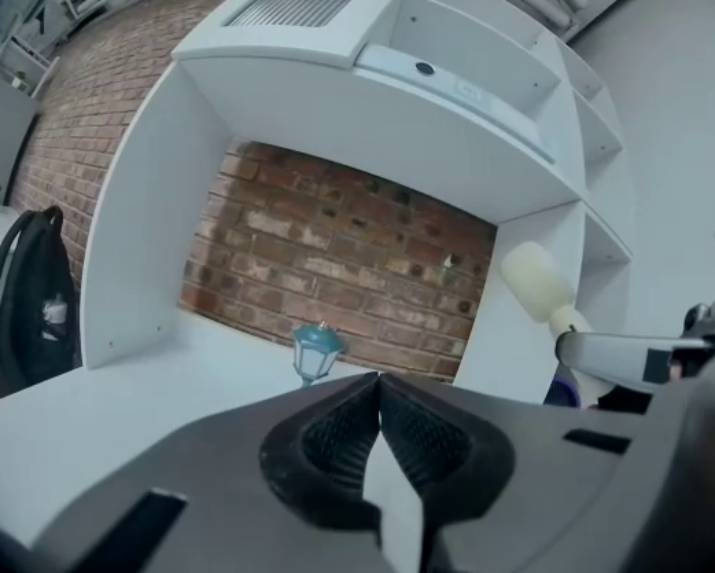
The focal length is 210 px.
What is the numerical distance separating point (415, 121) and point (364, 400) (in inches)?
12.96

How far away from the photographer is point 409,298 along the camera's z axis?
538 millimetres

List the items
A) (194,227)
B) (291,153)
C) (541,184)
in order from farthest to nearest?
(291,153), (194,227), (541,184)

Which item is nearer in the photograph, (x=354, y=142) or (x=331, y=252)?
(x=354, y=142)

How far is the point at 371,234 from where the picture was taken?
0.515 metres

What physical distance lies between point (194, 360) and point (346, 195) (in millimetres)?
550

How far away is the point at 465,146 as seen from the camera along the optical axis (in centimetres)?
24.5

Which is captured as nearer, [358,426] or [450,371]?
[358,426]

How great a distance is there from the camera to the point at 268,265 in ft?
1.650

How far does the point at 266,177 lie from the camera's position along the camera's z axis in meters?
0.482

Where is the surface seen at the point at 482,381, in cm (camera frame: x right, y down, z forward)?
(25.9, 20.6, 37.8)

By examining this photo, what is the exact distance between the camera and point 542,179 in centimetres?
23.1

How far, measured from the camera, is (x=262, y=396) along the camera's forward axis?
42.9 cm

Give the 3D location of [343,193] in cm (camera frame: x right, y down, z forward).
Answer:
(-3.8, -23.9, 50.1)

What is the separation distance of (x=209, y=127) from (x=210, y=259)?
12.51 inches

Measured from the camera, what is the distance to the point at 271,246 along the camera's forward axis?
49.9 centimetres

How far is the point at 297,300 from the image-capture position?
1.691 ft

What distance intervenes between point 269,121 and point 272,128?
2.3cm

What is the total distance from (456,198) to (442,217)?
114 millimetres

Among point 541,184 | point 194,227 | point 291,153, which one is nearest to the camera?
point 541,184

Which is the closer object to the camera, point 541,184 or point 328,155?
point 541,184

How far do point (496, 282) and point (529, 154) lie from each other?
289 mm

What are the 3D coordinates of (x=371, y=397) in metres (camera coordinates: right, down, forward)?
(0.006, 0.058, 0.101)
